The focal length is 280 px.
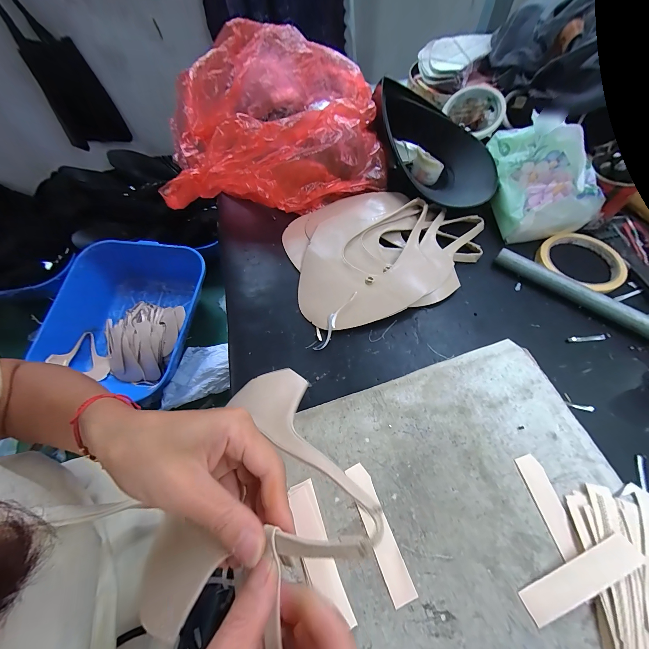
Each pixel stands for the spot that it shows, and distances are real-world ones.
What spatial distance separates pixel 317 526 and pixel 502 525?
142 mm

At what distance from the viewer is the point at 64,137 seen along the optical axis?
123.6 cm

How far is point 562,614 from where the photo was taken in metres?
0.183

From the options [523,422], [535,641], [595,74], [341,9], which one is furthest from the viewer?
[341,9]

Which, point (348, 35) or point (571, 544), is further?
point (348, 35)

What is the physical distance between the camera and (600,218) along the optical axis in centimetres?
37.1

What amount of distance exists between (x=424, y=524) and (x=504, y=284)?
0.288 m

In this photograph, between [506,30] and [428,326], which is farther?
[506,30]

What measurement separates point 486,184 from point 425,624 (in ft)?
1.562

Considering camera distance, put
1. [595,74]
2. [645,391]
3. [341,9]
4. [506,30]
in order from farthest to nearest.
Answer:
[341,9] → [506,30] → [595,74] → [645,391]

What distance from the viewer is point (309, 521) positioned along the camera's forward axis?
0.219 meters

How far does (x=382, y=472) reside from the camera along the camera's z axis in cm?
23.2

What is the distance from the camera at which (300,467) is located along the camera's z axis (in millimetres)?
236

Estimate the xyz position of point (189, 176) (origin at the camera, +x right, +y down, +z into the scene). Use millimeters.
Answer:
(-192, -211, 392)

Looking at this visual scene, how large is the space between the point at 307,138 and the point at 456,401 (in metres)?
0.378

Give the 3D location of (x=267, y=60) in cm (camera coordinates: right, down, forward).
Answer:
(-9.0, -42.0, 43.8)

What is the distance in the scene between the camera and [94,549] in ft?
0.717

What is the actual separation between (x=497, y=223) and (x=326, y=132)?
263 millimetres

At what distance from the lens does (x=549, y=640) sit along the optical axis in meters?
0.180

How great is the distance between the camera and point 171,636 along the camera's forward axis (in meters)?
0.145

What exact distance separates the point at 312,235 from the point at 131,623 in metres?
0.430

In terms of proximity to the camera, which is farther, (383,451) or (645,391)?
(645,391)

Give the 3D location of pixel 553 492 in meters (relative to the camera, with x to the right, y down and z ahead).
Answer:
(0.181, 0.133, 0.218)
